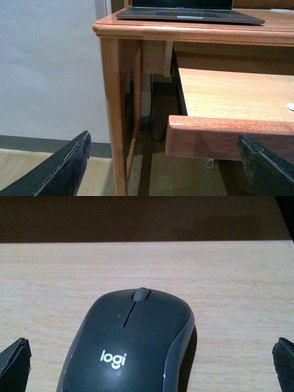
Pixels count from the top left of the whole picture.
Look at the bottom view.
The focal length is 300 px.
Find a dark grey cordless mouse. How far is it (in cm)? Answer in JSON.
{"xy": [126, 369], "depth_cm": 12.3}
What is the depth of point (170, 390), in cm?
12.5
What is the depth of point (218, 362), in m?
0.157
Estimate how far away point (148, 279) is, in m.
0.209
